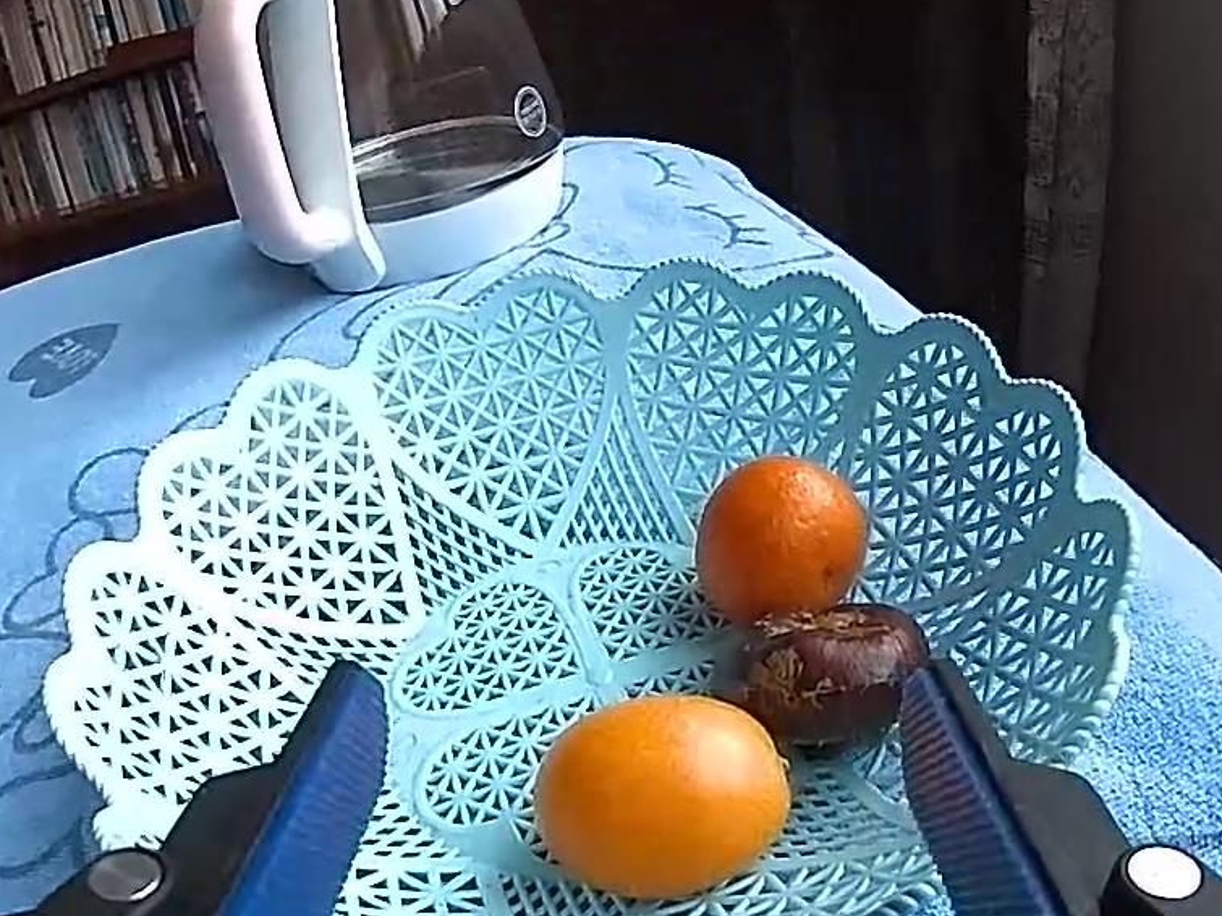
Q: I want to know how far the turquoise lattice basket seen at x=470, y=510 is from the camera. Roughly is fine. Say it as you would aloud.
A: Twenty-seven centimetres.
Q: Estimate the small orange fruit seen at x=659, y=795's real width, not how big it looks in the image. Roughly is fine. Say it as you would aloud.
A: Four centimetres.
Q: Depth to the small orange fruit seen at x=659, y=795, please. Roughly is fine. Say it as you would aloud.
A: Fifteen centimetres.
